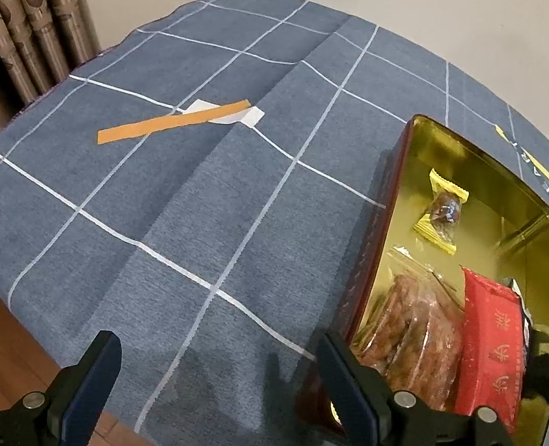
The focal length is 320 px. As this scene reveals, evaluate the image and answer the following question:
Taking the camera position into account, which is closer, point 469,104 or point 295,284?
point 295,284

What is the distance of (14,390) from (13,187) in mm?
665

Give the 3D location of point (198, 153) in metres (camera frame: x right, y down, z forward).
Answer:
(-0.058, -0.055, 0.239)

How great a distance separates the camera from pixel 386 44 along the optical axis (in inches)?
15.83

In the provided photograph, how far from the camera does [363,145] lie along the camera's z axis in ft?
0.889

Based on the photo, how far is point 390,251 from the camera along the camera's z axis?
0.644ft

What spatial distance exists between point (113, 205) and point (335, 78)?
26.1 centimetres

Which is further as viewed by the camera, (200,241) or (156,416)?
(200,241)

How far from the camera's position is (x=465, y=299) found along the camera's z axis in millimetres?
166

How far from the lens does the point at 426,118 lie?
0.752 feet

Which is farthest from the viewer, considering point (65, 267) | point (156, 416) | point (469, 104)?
point (469, 104)

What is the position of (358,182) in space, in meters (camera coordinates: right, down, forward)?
(0.068, -0.032, 0.247)

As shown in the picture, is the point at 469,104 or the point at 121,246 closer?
the point at 121,246

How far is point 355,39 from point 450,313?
1.273 ft

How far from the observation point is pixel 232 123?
258 millimetres

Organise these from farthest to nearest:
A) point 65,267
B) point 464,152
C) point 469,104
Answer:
1. point 469,104
2. point 464,152
3. point 65,267

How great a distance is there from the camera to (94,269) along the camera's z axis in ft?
0.587

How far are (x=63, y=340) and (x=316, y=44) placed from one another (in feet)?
1.362

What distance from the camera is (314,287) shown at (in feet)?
0.639

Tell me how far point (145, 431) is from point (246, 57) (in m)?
0.359

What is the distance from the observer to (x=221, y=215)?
202 mm

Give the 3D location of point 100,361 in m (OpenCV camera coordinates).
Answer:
(-0.051, 0.042, 0.078)

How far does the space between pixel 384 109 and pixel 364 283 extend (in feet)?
0.744
